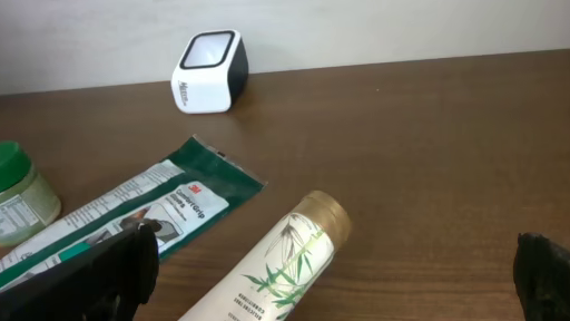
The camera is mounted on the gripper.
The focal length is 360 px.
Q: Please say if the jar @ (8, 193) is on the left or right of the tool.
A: That's left.
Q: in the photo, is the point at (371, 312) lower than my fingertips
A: Yes.
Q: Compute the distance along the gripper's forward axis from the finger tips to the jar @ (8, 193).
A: Roughly 200 mm ahead of the tips.
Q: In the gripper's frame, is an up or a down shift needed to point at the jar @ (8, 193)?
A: It's down.
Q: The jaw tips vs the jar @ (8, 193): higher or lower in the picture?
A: In the picture, the jaw tips appear lower than the jar @ (8, 193).
